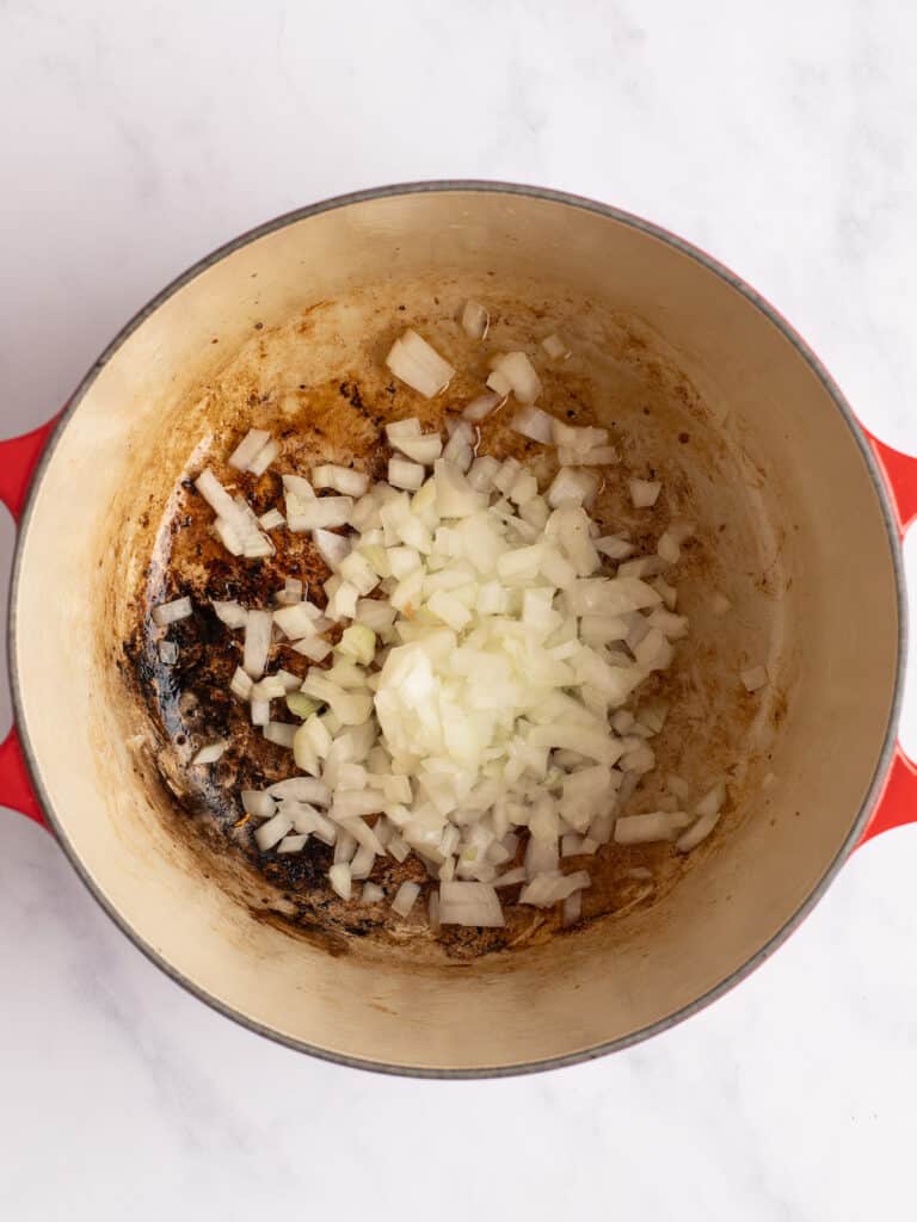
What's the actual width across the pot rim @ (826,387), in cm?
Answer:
approximately 23.4 cm
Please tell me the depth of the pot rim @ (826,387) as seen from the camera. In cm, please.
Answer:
approximately 44.5 cm
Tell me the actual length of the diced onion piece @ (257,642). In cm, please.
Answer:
approximately 2.1 cm
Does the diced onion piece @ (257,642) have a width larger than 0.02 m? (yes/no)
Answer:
no
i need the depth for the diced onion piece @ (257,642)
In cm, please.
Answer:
approximately 51.2 cm
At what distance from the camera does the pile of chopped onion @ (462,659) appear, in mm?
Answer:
approximately 495 mm
